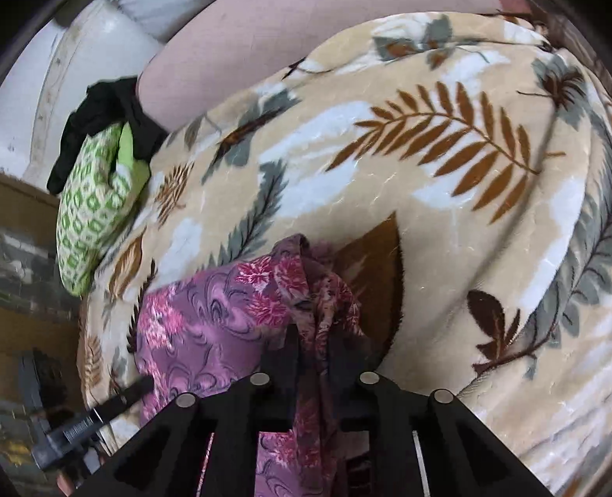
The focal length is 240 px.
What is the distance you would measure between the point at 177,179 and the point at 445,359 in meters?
0.428

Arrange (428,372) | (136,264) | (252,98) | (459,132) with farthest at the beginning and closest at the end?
(136,264) > (252,98) > (459,132) > (428,372)

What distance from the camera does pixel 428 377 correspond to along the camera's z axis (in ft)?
0.351

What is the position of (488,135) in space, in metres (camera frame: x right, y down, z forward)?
(0.137, -0.091, 0.130)

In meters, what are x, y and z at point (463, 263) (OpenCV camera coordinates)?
(0.093, 0.007, 0.121)

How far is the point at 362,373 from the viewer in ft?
0.245

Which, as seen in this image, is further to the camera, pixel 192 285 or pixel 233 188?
pixel 233 188

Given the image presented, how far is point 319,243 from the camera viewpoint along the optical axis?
0.579 feet

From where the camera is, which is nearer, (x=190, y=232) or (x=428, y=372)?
(x=428, y=372)

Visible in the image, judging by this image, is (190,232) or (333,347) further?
(190,232)

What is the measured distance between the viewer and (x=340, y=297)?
0.393 ft

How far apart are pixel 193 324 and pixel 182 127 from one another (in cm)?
35.7

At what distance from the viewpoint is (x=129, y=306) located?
0.320 metres

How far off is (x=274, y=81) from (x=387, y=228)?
27.1 centimetres

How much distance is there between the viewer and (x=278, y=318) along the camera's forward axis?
12.1 cm

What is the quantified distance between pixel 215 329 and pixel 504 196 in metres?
0.211

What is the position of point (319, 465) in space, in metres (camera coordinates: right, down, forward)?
(0.007, 0.106, 0.083)

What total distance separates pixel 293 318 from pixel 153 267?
0.287m

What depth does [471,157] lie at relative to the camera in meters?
0.135

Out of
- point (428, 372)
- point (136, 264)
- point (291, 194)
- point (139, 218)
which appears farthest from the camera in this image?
point (139, 218)

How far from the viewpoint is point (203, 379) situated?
0.457 feet

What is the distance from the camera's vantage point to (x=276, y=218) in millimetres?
205

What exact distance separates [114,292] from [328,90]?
48.8 cm
